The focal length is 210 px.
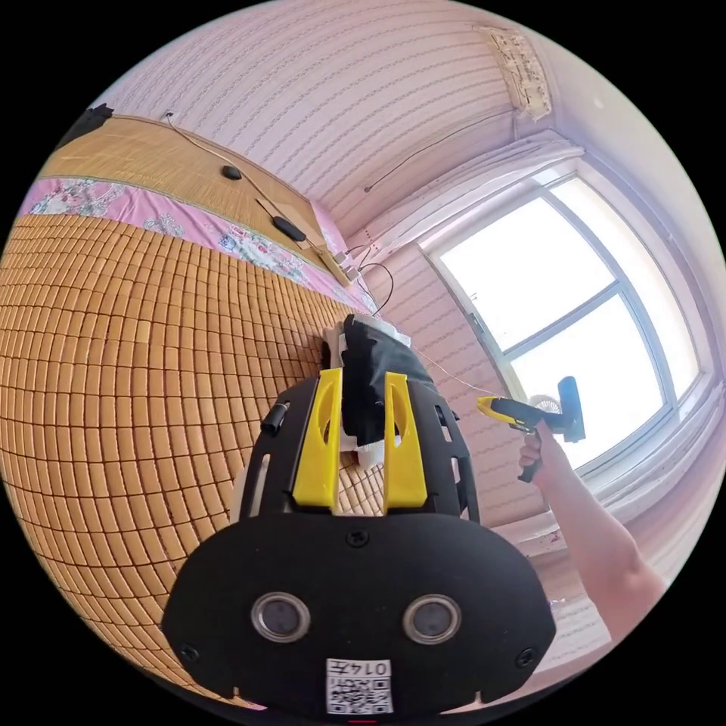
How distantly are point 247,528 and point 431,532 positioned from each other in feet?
0.167

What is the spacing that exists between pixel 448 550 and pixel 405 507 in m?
0.021

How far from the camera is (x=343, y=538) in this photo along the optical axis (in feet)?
0.148

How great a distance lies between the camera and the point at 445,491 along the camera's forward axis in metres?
0.062

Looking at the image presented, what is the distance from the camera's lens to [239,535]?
4.2 cm

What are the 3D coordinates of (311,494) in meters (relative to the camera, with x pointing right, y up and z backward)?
(-0.017, -0.040, -0.061)

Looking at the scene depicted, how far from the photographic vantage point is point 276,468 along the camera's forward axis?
0.220ft

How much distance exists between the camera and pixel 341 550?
42 mm

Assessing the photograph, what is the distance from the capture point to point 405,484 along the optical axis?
0.211 ft

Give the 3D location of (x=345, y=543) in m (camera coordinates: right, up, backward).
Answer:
(-0.005, -0.044, -0.044)

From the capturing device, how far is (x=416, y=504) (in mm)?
59

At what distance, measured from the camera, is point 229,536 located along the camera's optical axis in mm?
41

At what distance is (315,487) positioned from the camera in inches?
2.48

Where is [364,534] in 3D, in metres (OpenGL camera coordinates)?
(0.000, -0.044, -0.047)
